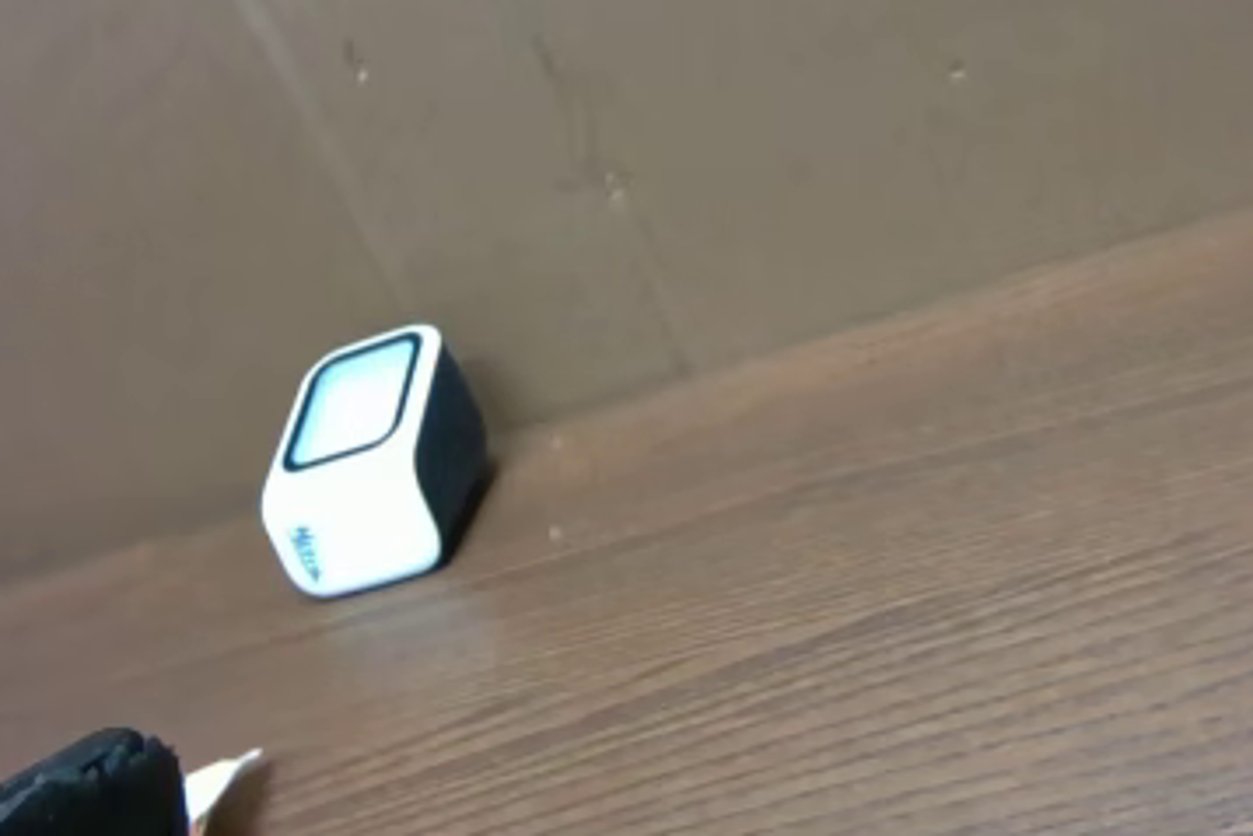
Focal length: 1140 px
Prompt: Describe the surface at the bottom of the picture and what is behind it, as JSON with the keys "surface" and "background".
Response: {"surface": "brown wood-grain surface", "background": "plain brownish-grey wall or panel with a few marks"}

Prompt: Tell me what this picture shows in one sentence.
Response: A small white and black device with a bright window or screen stands on a brown wood-grain surface against a scuffed brownish-grey wall or panel, with a black gripper tip in the lower-left corner.

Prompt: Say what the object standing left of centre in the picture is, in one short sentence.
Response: It is a small white and black boxy device with a rounded, dark-bordered window or screen on its front.

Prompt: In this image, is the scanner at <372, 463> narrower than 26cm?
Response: Yes

